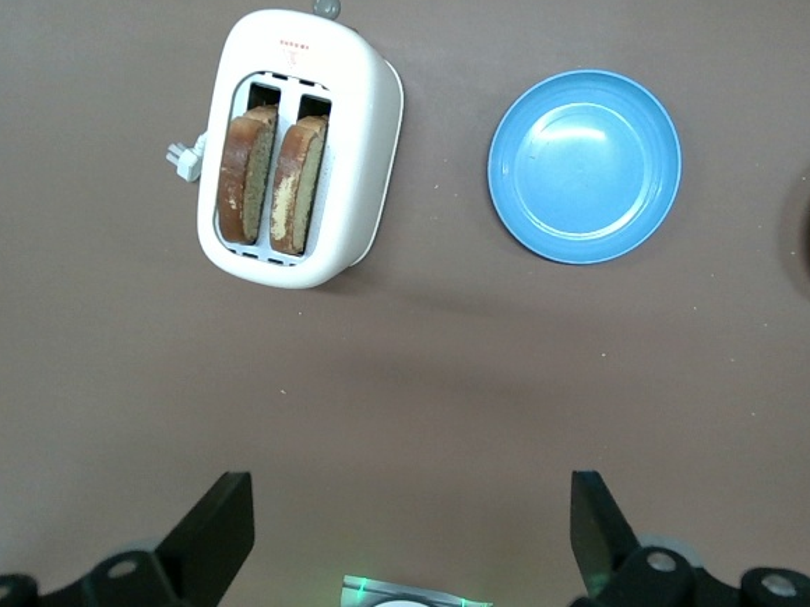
### which direction should the gripper slide sideways so it gets farther from the toaster?
a) left
b) right
b

### From the gripper, is the slice toward the right or left edge of the image?
a) left
b) right
a

### If the gripper moves 150 mm straight forward, do its fingertips overshoot the position level with the toaster?
a) Yes
b) No
b

### Does a forward translation of 130 mm carry the gripper's fingertips past the point level with the slice?
a) Yes
b) No
b

